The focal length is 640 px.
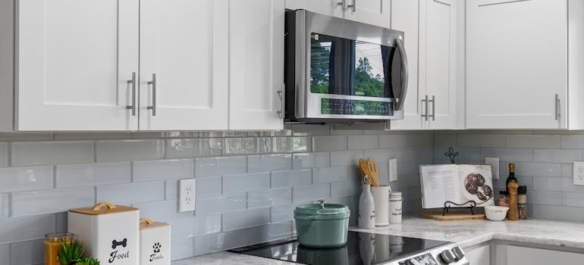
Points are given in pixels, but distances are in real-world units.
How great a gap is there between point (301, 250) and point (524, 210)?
1.52 m

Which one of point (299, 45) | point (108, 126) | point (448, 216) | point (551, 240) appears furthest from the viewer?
point (448, 216)

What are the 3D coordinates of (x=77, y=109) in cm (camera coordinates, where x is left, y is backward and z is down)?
(57, -168, -6)

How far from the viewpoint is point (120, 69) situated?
5.84 feet

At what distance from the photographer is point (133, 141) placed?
2.20 metres

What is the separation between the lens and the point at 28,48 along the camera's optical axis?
1.58 m

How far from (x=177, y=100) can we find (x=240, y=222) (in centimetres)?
84

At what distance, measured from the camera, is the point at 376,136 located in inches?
133

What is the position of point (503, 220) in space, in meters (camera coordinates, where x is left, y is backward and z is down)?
(-1.13, -3.40, 0.47)

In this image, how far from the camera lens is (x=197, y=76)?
200cm

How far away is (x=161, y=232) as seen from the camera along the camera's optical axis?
6.62ft

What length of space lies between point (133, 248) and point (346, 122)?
1202 mm

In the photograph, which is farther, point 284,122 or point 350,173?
point 350,173

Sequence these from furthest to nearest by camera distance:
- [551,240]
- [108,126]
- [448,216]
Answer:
[448,216], [551,240], [108,126]

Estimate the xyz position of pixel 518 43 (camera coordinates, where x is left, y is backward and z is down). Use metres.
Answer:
(-1.15, -3.24, -0.45)

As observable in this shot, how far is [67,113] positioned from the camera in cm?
166

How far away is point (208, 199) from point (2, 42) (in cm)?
107

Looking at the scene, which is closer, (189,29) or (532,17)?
(189,29)

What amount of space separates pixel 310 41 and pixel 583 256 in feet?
5.11

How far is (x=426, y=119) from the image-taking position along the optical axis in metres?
3.12

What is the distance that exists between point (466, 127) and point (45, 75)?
7.79ft

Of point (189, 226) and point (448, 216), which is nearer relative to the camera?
point (189, 226)

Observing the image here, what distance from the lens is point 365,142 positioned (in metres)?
3.31
